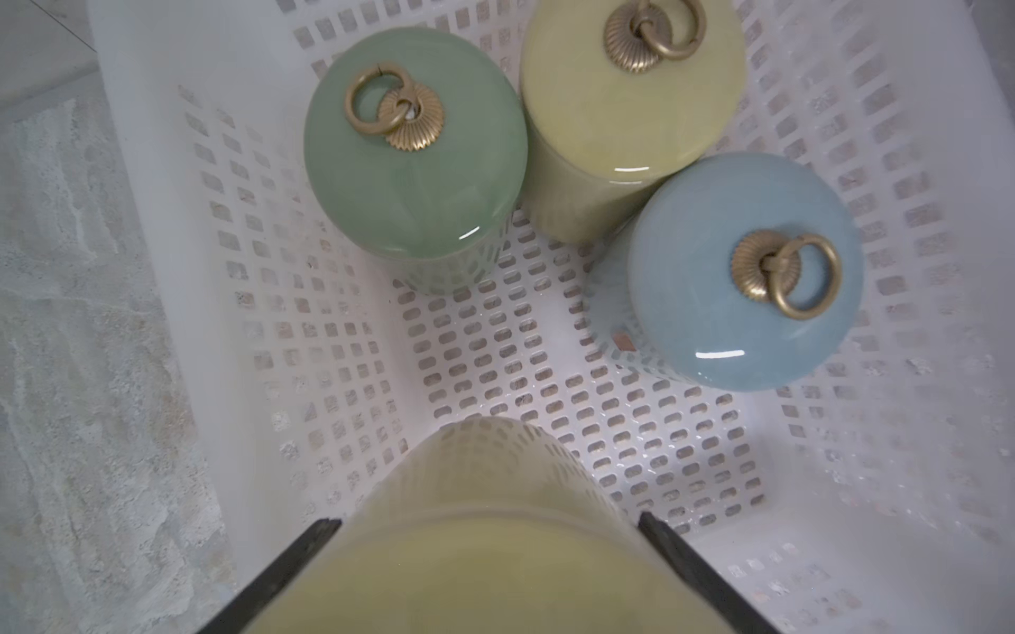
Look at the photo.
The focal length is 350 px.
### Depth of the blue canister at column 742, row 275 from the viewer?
0.117 m

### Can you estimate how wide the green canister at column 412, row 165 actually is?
0.078 m

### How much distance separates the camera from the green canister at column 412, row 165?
0.118 m

